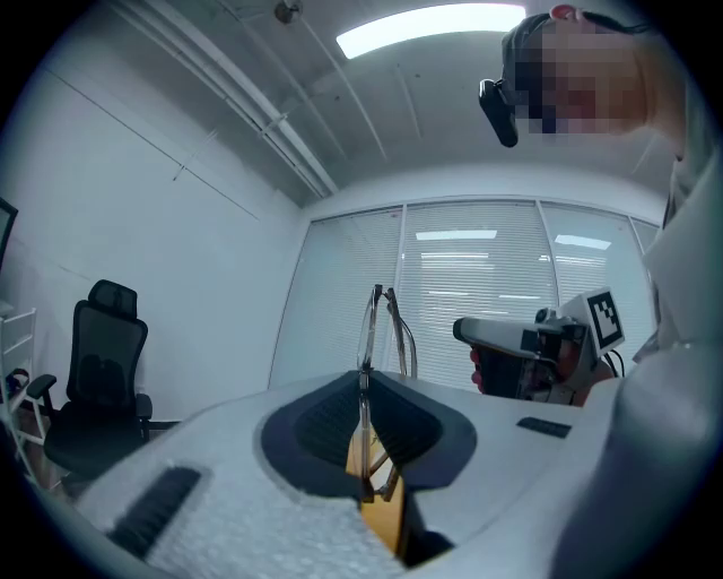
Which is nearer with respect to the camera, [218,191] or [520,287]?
[520,287]

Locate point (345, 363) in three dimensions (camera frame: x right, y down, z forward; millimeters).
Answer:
(-125, 562, 1208)

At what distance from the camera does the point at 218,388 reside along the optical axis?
115.3cm

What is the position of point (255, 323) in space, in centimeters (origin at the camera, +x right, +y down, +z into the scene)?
(-108.2, 36.4, 156.0)

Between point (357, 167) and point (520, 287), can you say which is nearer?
point (520, 287)

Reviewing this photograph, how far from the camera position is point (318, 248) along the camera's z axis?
1.719 meters

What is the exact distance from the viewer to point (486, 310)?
932 millimetres

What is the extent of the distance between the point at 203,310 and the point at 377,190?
1984 mm

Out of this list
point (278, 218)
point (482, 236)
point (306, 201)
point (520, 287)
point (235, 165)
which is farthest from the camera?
point (306, 201)

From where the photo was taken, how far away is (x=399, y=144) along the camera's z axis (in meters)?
1.773

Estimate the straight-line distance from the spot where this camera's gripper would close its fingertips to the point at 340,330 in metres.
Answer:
1.244

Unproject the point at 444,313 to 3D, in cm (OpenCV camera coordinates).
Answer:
(53.9, 16.6, 104.1)

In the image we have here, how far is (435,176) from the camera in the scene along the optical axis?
138.4cm

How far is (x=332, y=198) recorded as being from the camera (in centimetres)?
189.0

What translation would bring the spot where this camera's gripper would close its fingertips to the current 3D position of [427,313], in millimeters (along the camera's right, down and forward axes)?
(430, 116, 977)

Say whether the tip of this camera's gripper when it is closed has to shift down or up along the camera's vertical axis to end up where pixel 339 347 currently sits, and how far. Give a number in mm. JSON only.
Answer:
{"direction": "down", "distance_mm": 406}

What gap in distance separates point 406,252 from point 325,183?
4.245 feet

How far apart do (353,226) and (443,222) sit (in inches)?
32.66

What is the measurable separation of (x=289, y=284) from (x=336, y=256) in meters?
0.591

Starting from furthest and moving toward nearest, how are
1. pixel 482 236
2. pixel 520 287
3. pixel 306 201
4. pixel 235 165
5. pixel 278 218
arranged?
pixel 306 201, pixel 278 218, pixel 235 165, pixel 482 236, pixel 520 287

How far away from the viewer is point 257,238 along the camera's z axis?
1583 millimetres

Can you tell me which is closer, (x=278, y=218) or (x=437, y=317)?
(x=437, y=317)

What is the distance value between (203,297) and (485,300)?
2.130 meters

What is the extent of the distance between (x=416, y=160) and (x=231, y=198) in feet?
6.386

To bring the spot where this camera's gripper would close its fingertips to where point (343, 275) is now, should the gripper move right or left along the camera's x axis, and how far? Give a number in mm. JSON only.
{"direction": "left", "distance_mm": 163}

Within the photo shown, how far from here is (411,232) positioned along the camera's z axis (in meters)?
1.322

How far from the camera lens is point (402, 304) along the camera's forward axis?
1.175 m
